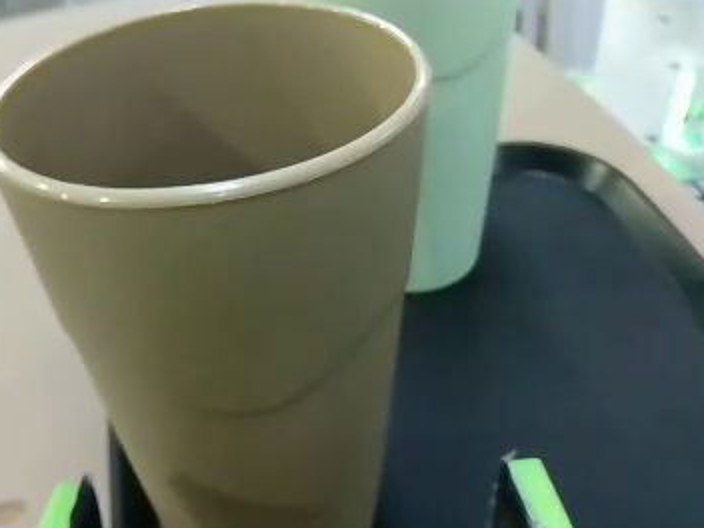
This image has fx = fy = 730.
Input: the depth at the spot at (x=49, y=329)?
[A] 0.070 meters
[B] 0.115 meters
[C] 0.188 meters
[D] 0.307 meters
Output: D
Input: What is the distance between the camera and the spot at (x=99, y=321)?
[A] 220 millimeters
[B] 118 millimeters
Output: B
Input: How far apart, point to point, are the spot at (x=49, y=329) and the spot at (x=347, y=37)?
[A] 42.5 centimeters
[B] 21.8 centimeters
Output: B
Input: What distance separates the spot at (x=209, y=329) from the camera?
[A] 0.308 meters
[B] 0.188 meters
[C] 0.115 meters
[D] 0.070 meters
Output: C
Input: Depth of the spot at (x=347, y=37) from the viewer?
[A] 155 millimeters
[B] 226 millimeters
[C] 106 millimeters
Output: A
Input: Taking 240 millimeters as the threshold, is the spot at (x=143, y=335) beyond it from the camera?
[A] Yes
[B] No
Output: B
